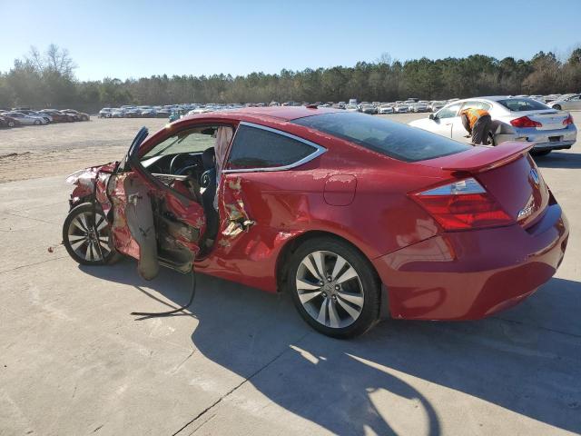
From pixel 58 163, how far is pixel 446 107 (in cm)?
1282

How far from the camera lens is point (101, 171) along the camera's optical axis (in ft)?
15.4

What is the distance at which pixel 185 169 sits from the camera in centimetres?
479

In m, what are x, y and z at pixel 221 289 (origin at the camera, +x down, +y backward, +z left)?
(0.64, -4.28, 0.62)

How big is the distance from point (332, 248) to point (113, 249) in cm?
264

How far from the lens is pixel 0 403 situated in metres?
2.79

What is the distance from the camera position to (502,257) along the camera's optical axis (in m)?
2.72

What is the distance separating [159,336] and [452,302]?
2064 mm

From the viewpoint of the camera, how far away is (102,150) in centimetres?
2212

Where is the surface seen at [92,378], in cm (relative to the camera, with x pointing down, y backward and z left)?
(100, -300, 124)

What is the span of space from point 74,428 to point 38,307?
1.84 m

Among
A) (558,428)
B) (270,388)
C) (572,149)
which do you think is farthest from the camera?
(572,149)

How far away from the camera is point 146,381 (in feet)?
9.63

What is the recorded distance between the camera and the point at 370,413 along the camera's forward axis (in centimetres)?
255

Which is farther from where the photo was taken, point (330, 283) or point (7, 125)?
point (7, 125)

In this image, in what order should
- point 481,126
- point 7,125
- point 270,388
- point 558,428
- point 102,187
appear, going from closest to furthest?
1. point 558,428
2. point 270,388
3. point 102,187
4. point 481,126
5. point 7,125

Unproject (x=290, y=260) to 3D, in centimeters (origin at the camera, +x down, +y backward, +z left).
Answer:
(30, -343, 0)

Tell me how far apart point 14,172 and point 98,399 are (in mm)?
13536

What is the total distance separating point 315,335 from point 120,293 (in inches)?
76.0

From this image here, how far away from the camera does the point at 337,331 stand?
328 cm

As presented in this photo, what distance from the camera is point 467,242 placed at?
2711mm

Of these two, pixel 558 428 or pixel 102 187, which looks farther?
pixel 102 187

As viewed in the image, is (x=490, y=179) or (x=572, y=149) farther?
(x=572, y=149)
